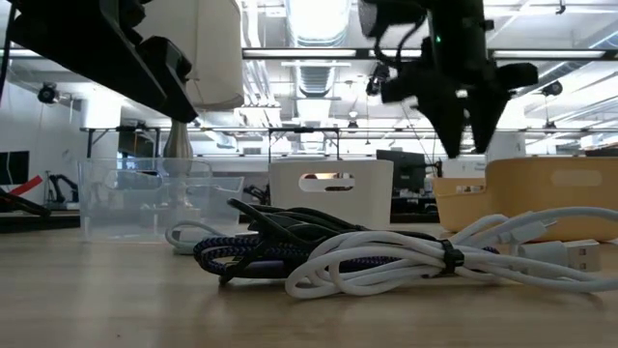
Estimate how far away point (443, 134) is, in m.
0.353
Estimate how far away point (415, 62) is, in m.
0.385
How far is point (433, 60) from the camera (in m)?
0.357
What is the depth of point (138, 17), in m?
0.255
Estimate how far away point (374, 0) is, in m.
0.313
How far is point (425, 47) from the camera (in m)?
0.367
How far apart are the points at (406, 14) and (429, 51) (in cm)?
6.2
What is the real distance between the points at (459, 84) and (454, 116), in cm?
5.1
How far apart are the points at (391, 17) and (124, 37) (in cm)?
25.3
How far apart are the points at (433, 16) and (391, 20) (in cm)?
5.1
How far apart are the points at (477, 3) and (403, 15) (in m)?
0.077
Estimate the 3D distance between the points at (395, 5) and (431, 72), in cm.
8.0
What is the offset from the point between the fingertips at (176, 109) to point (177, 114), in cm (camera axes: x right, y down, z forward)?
-0.9, -0.1, 2.3
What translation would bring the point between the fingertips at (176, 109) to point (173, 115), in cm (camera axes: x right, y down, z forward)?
-1.2, 0.0, 2.3
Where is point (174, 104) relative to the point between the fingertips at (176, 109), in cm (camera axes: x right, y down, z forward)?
-1.2, -0.9, 2.4
